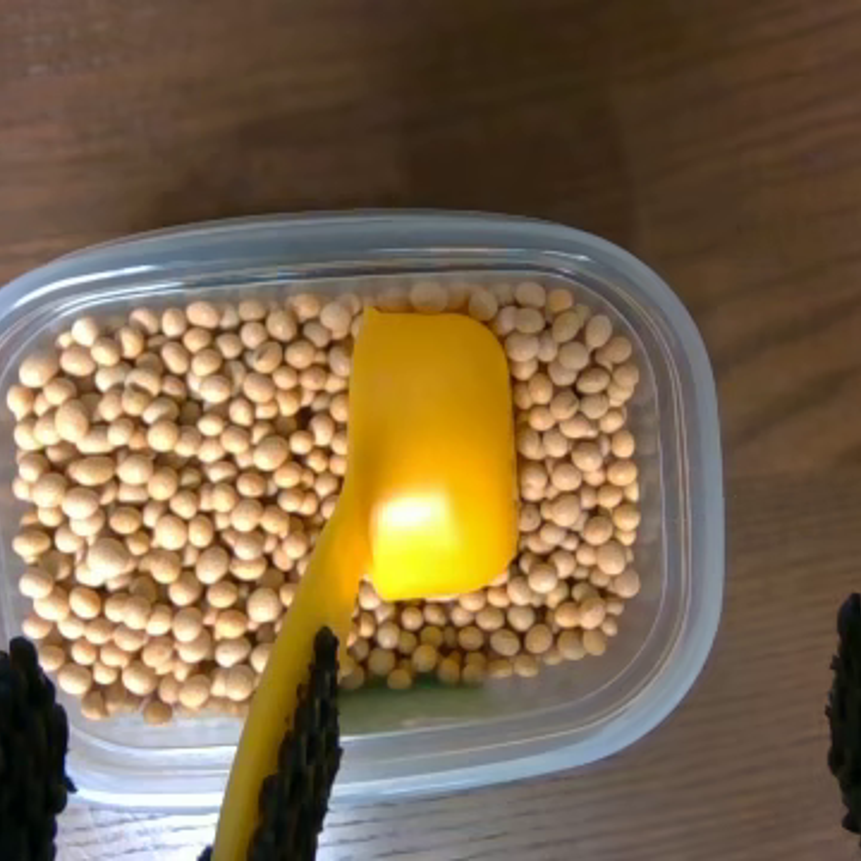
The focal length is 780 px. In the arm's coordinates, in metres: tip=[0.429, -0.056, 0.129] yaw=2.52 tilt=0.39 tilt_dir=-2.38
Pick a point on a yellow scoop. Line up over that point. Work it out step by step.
Yellow scoop: at (422, 522)
Spot straight below the gripper: (401, 585)
Gap right in the picture ≈ 0.004 m
Gap up in the picture ≈ 0.014 m
Picture right, in the arm's axes = (cos(yaw), sin(yaw)) = (cos(2.52), sin(2.52)) = (-0.813, 0.582)
Picture up, in the arm's axes = (-sin(yaw), cos(yaw)) = (-0.582, -0.813)
Move = gap right × picture right + gap up × picture up = 0.004 × (-0.813, 0.582) + 0.014 × (-0.582, -0.813) = (-0.011, -0.009) m
Goal = tip + move = (0.429, -0.056) + (-0.011, -0.009) = (0.418, -0.065) m
Length of the move = √((-0.011)² + (-0.009)²) = 0.014 m
Lined up to begin with (within 0.02 m)? 0.014 < 0.02, so yes
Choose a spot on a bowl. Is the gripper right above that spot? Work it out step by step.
Bowl: at (438, 740)
Spot straight below the gripper: (401, 585)
Gap right in the picture ≈ 0.008 m
Gap up in the picture ≈ -0.035 m
Picture right, in the arm's axes = (cos(yaw), sin(yaw)) = (cos(2.52), sin(2.52)) = (-0.813, 0.582)
Picture up, in the arm's axes = (-sin(yaw), cos(yaw)) = (-0.582, -0.813)
Move = gap right × picture right + gap up × picture up = 0.008 × (-0.813, 0.582) + (-0.035) × (-0.582, -0.813) = (0.014, 0.033) m
Goal = tip + move = (0.429, -0.056) + (0.014, 0.033) = (0.443, -0.023) m
Length of the move = √(0.014² + 0.033²) = 0.036 m
Lined up (within 0.02 m)? 0.036 ≥ 0.02, so no
